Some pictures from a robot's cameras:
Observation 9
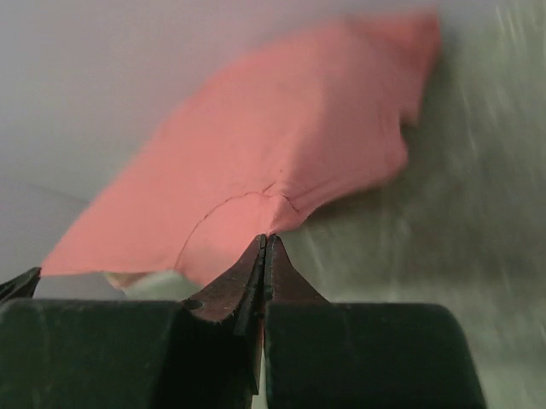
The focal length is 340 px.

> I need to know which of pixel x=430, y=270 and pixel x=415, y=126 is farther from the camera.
Pixel x=415, y=126.
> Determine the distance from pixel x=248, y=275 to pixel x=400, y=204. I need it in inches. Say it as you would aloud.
Sixteen inches.
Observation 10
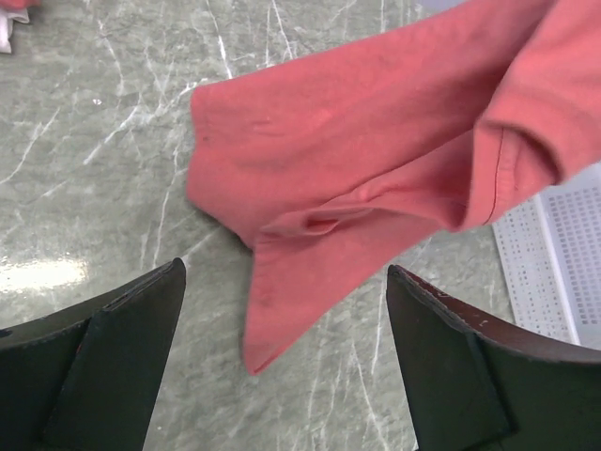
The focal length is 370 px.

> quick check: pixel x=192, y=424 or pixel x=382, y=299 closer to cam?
Pixel x=192, y=424.
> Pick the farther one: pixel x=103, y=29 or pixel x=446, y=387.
Pixel x=103, y=29.
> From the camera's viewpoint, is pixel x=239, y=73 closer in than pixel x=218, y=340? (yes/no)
No.
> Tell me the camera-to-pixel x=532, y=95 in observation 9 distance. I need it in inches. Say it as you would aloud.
Sixteen inches.
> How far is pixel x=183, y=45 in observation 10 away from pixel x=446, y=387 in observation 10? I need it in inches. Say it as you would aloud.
Seventeen inches.
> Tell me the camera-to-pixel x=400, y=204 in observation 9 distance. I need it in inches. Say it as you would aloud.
Nineteen inches.
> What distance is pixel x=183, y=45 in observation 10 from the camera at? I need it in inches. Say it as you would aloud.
Sixteen inches.
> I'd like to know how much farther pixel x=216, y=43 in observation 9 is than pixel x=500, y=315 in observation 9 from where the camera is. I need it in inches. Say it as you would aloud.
Six inches.
